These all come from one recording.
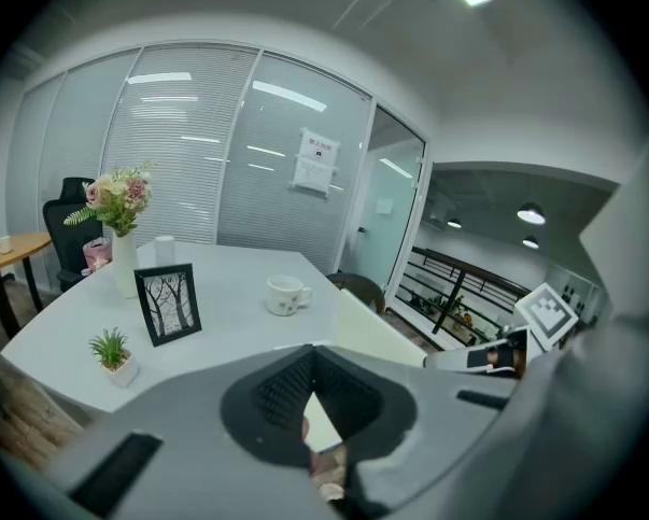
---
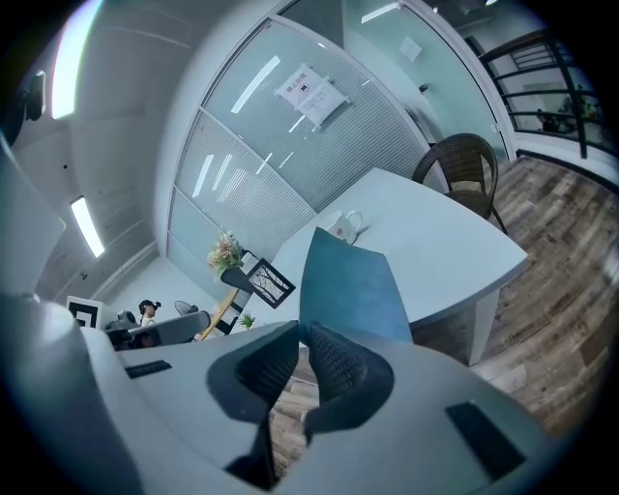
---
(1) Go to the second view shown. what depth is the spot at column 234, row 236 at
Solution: Roughly 1723 millimeters.
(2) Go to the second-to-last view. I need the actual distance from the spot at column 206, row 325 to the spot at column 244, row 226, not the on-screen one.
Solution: Roughly 984 millimeters.
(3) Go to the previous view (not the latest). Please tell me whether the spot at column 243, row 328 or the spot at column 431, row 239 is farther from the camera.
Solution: The spot at column 431, row 239.
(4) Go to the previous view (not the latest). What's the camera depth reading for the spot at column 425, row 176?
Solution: Roughly 1701 millimeters.
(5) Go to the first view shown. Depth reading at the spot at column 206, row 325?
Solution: Roughly 305 millimeters.
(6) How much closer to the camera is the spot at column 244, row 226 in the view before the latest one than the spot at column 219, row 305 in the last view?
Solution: 559 millimeters.
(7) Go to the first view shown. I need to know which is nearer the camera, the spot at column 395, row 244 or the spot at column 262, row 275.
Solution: The spot at column 262, row 275.
